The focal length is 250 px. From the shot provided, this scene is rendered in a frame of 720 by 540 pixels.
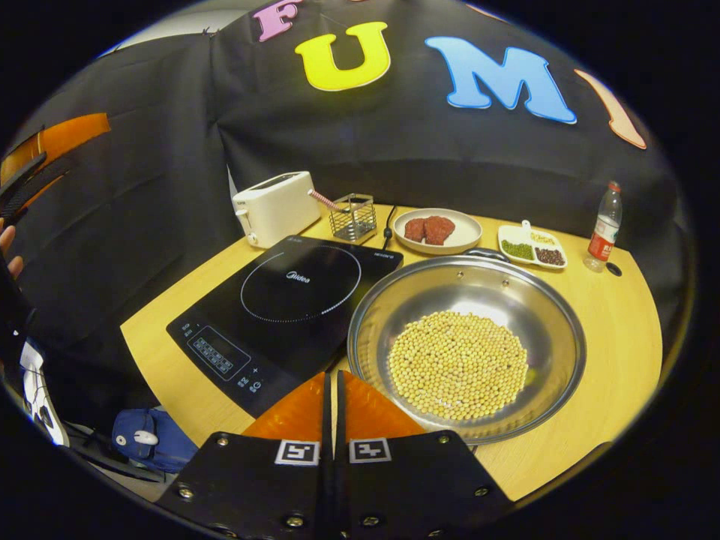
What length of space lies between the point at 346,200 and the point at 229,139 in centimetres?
63.6

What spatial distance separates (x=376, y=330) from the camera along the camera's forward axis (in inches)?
10.55

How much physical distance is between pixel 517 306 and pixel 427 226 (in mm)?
312

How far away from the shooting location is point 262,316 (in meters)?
0.29

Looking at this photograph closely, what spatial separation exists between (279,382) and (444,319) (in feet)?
0.72

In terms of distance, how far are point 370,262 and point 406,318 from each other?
12.4 cm

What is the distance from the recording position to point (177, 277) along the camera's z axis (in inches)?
34.37

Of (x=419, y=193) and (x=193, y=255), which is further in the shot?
(x=193, y=255)

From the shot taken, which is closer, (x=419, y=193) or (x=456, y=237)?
(x=456, y=237)

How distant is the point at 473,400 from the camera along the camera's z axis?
20.0cm

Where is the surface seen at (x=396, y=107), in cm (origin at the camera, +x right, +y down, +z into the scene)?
(11.7, -49.9, 51.3)

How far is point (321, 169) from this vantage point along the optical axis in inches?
29.40

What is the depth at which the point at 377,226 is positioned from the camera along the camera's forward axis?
610 mm

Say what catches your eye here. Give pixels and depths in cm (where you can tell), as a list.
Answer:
- toaster (275, 208): 53.3 cm
- blue bag (151, 439)
- divided dish (532, 246): 43.9 cm
- bottle (601, 229)
- wire basket (352, 216)
- induction cooktop (286, 304): 30.7 cm

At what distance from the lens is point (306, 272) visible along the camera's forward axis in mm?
371

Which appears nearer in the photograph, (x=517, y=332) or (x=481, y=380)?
(x=481, y=380)

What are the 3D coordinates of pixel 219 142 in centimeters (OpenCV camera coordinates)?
(-56.5, -61.9, 75.4)

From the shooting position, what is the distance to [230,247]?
1.978 feet
